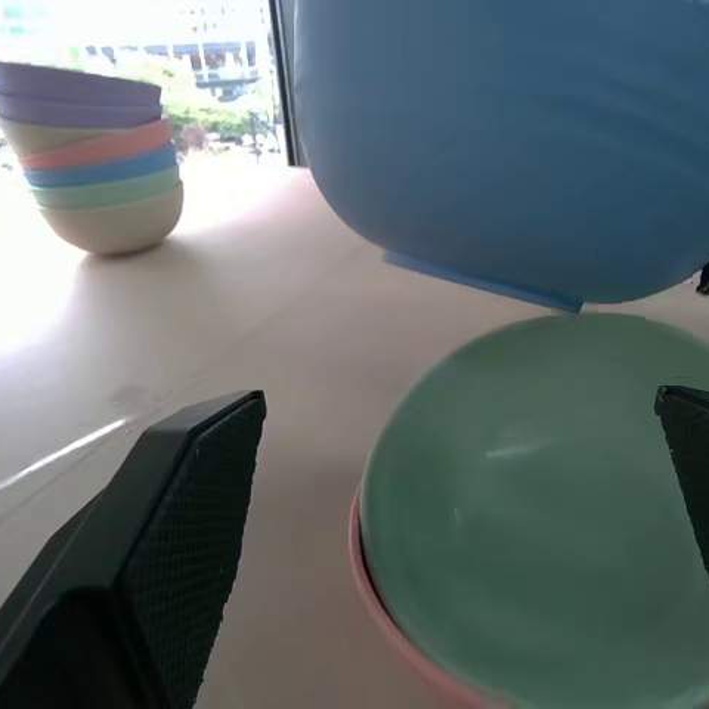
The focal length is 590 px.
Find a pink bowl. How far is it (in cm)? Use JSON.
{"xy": [145, 139], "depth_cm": 48.8}
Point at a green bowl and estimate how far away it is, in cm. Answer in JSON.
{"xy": [138, 188], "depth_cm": 49.4}
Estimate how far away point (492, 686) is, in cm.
14.4
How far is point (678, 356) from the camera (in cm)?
18.5
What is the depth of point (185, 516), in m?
0.07
